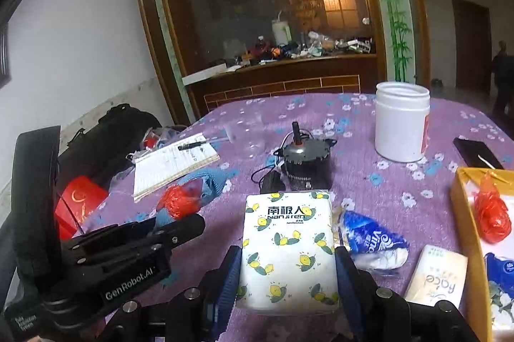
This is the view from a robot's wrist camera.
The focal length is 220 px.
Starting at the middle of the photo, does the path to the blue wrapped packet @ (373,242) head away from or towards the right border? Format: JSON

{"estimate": "towards"}

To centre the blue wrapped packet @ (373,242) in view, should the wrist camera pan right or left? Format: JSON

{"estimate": "right"}

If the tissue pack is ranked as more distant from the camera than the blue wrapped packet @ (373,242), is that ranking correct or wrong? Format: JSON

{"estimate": "wrong"}

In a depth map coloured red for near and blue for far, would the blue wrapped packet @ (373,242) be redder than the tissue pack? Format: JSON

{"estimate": "no"}

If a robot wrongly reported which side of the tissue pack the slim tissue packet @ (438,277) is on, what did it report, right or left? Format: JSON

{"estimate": "left"}

